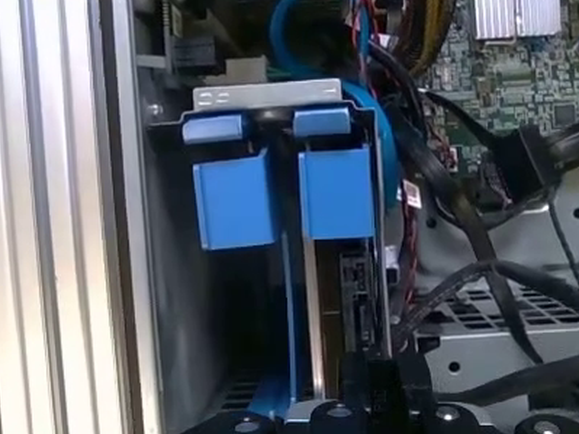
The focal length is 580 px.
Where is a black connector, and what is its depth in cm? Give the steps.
Position in the image: (526, 163)
Endpoints: (512, 132), (539, 193)
Apparent span = sqrt((539 - 512)^2 + (193 - 132)^2) = 67 px
Actual span: about 3.4 cm
Depth = focal length * actual span / apparent span = 580 * 3.4 / 67 = 29.4 cm
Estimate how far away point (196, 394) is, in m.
0.212
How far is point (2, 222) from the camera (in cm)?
33.3
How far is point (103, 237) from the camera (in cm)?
33.2
